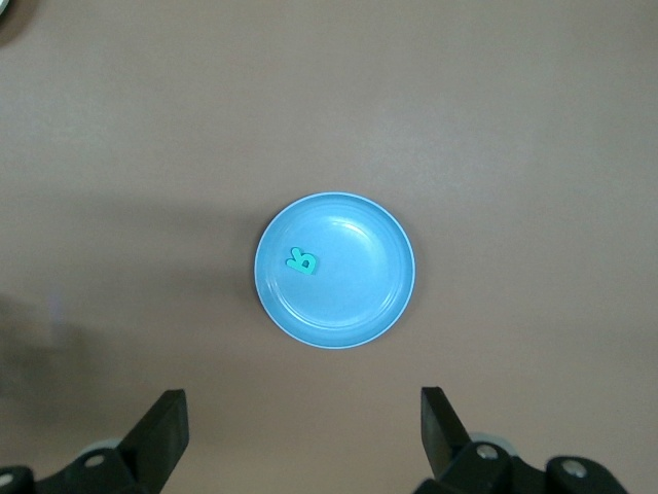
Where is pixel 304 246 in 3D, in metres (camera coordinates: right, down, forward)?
(-0.033, -0.003, 0.503)

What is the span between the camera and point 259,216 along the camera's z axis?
50.4 centimetres

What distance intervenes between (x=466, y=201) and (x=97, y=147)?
1.532 ft

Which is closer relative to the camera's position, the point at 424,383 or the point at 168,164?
the point at 168,164

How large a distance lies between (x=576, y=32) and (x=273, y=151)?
38.5 centimetres

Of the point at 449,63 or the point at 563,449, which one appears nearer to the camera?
the point at 449,63

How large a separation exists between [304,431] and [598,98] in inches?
22.42

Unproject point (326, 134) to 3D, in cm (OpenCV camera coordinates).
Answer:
(-0.6, -14.0, 48.8)

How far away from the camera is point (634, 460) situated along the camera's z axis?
21.59 inches

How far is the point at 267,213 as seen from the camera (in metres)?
0.503

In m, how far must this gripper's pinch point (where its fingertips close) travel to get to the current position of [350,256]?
0.346

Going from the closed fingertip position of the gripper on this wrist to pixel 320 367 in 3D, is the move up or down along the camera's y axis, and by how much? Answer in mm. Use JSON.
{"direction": "down", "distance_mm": 100}

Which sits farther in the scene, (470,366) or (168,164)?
(470,366)

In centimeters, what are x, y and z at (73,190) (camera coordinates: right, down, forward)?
(-32.8, -7.4, 50.3)

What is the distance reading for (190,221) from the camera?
506 millimetres

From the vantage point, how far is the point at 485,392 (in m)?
0.536

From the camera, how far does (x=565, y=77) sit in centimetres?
47.3

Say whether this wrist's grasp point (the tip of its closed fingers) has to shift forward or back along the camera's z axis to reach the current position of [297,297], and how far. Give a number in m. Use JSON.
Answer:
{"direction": "forward", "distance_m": 0.348}

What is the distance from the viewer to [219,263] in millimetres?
514

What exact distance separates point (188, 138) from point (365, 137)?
21.8 cm

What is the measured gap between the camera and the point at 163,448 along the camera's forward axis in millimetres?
127

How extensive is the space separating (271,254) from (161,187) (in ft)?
0.534

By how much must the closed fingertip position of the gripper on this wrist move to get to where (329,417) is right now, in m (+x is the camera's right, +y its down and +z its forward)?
(0.009, 0.172, 0.382)

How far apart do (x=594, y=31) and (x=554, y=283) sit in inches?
12.02

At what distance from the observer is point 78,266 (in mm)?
518
